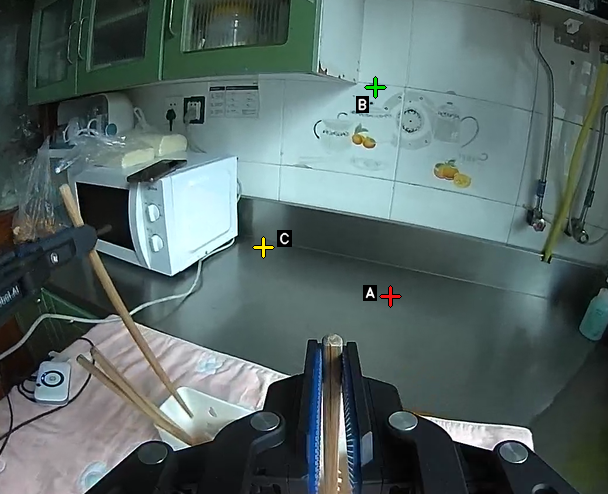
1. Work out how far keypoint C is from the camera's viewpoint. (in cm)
104.5
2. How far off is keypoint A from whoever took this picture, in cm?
82.5
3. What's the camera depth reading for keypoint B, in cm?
85.0
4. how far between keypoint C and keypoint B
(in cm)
54.4
